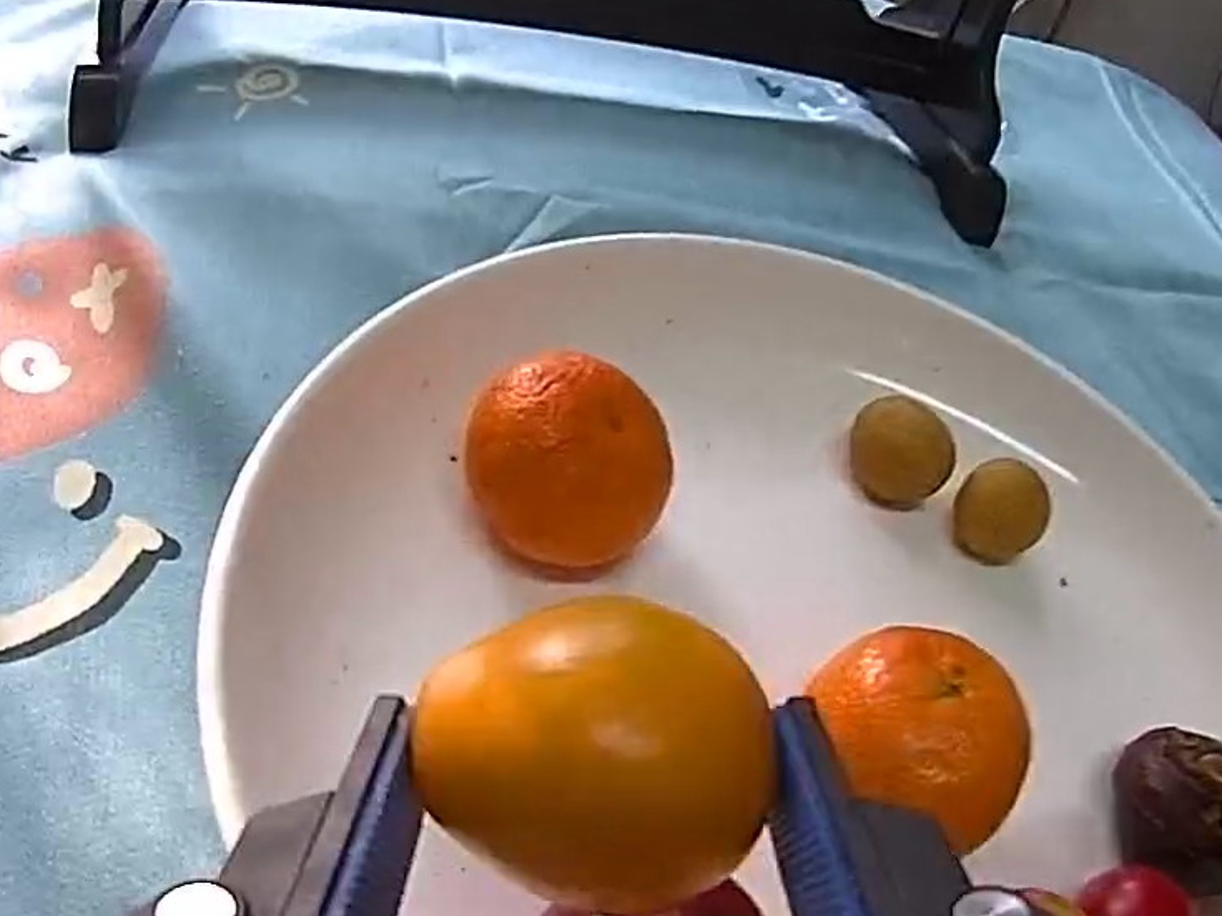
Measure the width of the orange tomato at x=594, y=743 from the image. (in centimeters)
4 cm

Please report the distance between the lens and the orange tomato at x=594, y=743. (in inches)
4 in

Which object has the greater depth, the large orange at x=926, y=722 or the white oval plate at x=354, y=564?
the white oval plate

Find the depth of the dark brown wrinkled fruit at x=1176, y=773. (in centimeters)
19 cm

